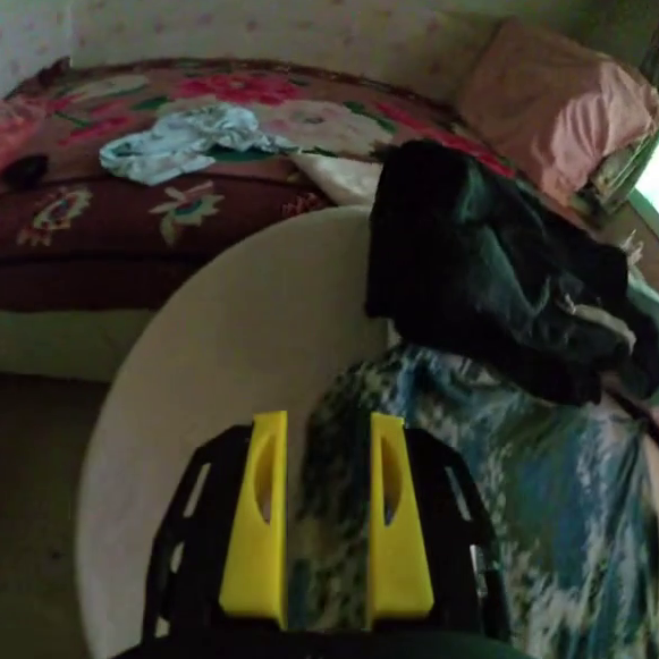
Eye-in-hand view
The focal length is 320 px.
The flowered cover at (121, 196) is more remote from the camera than the spot at pixel (542, 275) by 21.4 centimeters.
By my estimate, the spot at pixel (614, 336) is 32.9 centimeters from the camera.
From the viewpoint of this photo, the pale round table at (234, 343) is 34.8 centimeters away.
Between the pale round table at (234, 343) and the flowered cover at (121, 196), the distance is 45.6 centimeters.
Relative to the camera, the spot at pixel (586, 360) sits at a depth of 34.2 centimeters.
The distance from the camera to the spot at pixel (214, 337) is 34.7 centimeters.
Seen from the camera, the spot at pixel (197, 245) lies at a depth of 51.4 centimeters.
